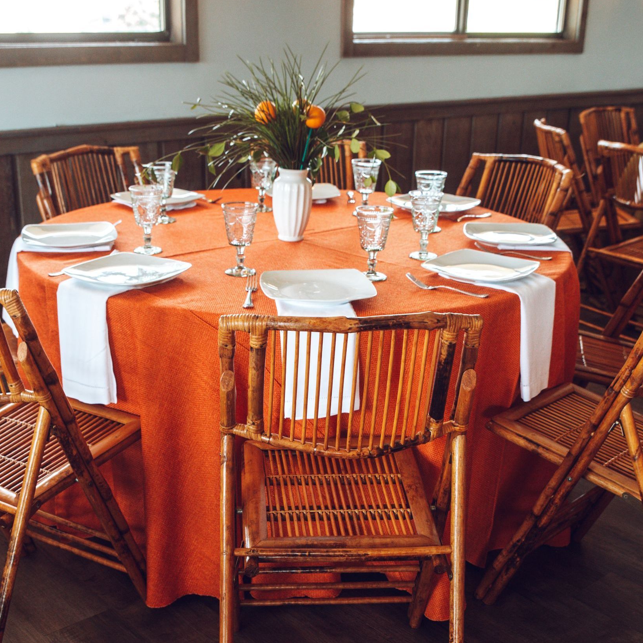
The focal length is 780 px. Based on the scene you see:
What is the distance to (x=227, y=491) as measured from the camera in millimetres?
1487

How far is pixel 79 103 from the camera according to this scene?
3283 mm

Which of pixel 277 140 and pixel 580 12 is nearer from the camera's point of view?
pixel 277 140

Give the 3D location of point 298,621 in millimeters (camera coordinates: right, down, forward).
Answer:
(-56, 741, 1921)

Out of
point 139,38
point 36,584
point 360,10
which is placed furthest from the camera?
point 360,10

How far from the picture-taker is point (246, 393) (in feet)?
5.72

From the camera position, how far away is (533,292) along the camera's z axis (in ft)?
6.09

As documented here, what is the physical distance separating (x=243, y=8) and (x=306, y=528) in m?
2.83

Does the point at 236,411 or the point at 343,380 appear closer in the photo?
the point at 343,380

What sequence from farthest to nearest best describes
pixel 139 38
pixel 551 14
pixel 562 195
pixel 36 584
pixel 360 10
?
pixel 551 14 > pixel 360 10 > pixel 139 38 > pixel 562 195 > pixel 36 584

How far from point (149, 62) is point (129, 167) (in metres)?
0.46

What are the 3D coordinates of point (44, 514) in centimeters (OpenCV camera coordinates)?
(-67, 47, 189)

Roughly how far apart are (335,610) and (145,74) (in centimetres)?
247

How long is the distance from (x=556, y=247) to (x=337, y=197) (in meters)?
0.92

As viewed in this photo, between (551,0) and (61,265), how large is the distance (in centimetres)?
411

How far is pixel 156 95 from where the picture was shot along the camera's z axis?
349cm

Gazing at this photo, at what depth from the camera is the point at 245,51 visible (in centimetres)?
368

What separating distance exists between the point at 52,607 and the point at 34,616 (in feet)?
0.16

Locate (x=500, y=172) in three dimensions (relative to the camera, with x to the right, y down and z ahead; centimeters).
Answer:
(72, -60, 317)

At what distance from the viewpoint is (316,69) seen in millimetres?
3885

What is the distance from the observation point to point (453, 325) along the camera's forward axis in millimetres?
1373

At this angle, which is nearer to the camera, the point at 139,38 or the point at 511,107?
the point at 139,38

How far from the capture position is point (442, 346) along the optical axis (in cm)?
139
